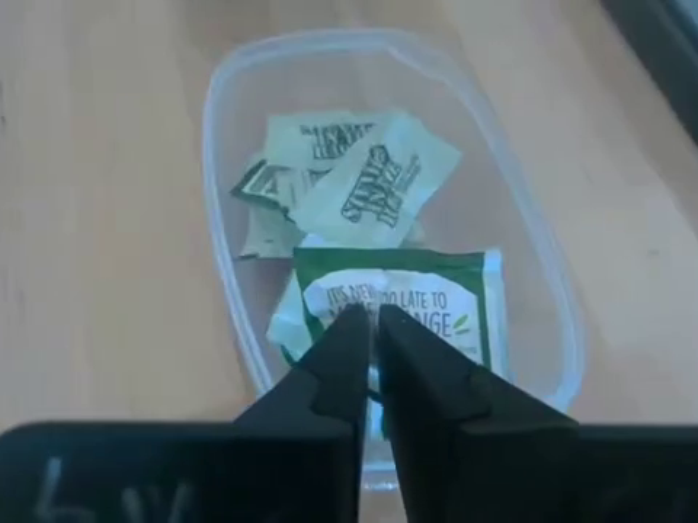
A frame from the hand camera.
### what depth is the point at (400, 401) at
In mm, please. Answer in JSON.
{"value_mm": 88}

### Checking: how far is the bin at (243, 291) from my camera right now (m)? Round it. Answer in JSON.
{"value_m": 0.17}

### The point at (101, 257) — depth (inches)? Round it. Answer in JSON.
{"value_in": 7}

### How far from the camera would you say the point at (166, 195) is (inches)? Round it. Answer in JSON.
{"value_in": 7}

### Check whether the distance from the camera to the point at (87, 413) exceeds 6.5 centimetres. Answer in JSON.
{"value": true}

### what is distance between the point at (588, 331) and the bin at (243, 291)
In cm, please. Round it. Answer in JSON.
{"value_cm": 14}

